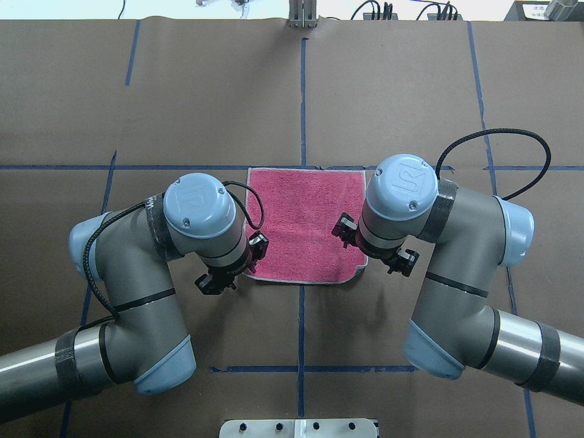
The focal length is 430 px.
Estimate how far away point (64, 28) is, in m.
1.025
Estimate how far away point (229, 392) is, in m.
0.741
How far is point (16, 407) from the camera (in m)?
0.466
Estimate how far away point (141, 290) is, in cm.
49.3
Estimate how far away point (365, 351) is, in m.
0.764
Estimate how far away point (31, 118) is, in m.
0.933
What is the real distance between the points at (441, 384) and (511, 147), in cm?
51.9
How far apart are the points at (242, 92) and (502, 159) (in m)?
0.589
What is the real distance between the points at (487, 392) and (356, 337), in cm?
24.3
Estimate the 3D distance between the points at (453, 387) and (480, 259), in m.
0.368
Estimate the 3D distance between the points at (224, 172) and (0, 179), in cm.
46.7
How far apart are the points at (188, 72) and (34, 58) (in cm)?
36.1
